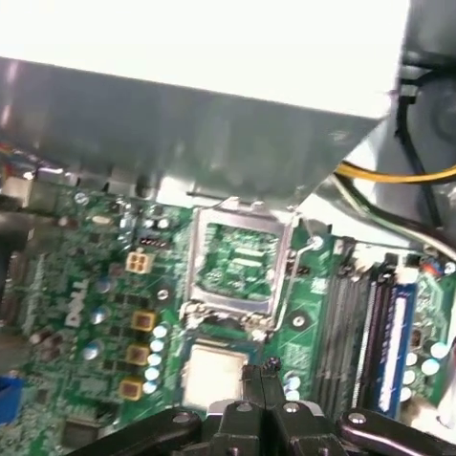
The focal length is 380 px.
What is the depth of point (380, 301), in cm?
19.5
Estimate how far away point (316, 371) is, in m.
0.198
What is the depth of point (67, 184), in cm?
21.9
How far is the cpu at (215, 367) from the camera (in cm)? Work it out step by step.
Actual size ≈ 3.3 cm
Edge pixels: (206, 406), (220, 346)
Apparent size = √((220 − 206)² + (406 − 346)²) = 62 px
Depth = focal length × actual size ÷ apparent size = 380 × 3.3 ÷ 62 = 20.2 cm
